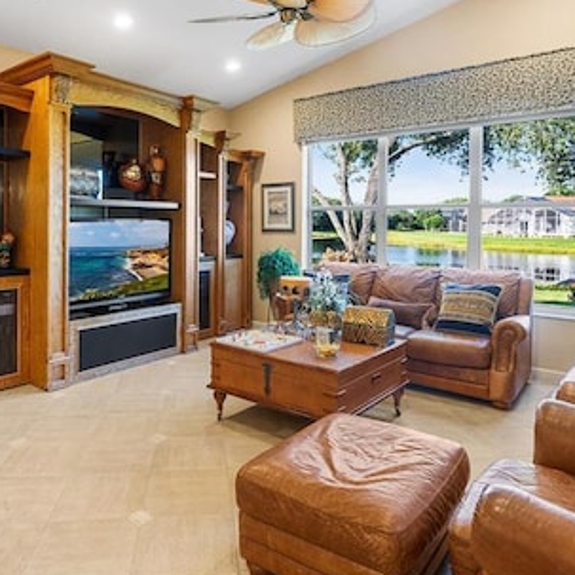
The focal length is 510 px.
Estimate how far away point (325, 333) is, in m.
3.059
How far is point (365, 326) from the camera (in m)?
3.312
